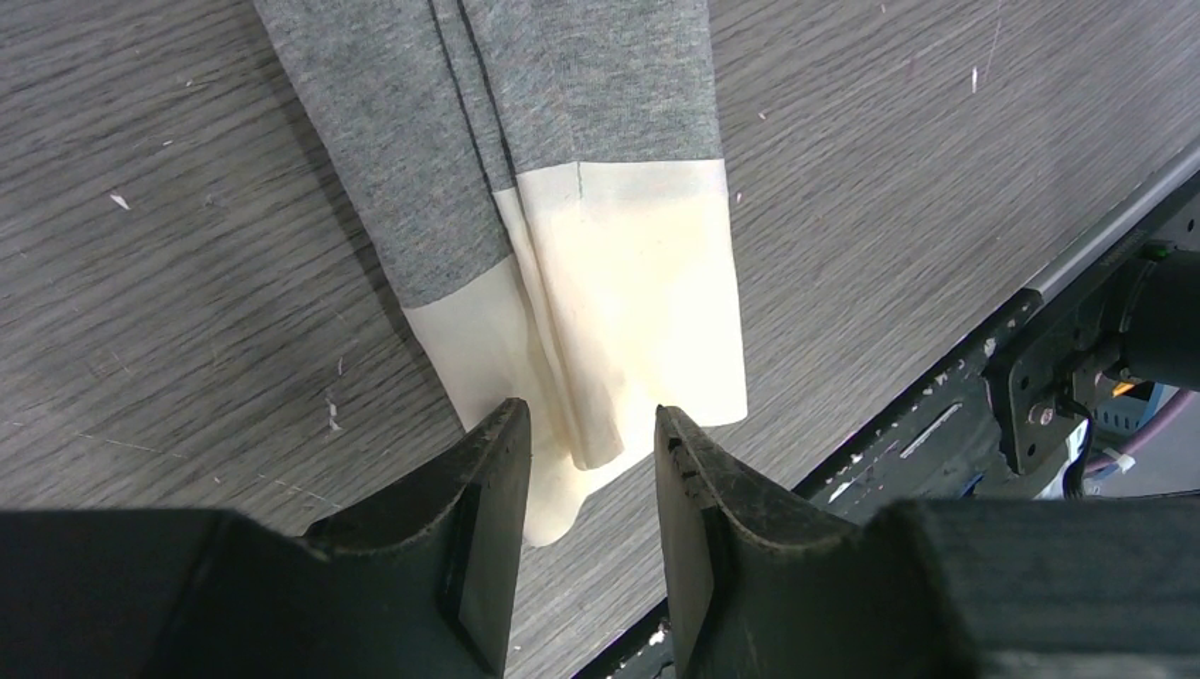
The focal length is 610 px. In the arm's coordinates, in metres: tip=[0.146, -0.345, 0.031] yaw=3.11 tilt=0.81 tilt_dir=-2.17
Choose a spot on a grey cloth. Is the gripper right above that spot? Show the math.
Grey cloth: at (464, 92)
Spot straight below the gripper: (580, 410)
Offset right in the picture ≈ -0.025 m
Offset up in the picture ≈ 0.073 m
Picture right, in the arm's axes = (cos(yaw), sin(yaw)) = (cos(3.11), sin(3.11)) = (-1.000, 0.032)
Picture up, in the arm's axes = (-sin(yaw), cos(yaw)) = (-0.032, -1.000)
Move = offset right × picture right + offset up × picture up = -0.025 × (-1.000, 0.032) + 0.073 × (-0.032, -1.000) = (0.023, -0.074) m
Target = tip + move = (0.146, -0.345) + (0.023, -0.074) = (0.169, -0.419) m
Distance to move = √(0.023² + (-0.074)²) = 0.077 m
Lined up (within 0.02 m)? 0.077 ≥ 0.02, so no
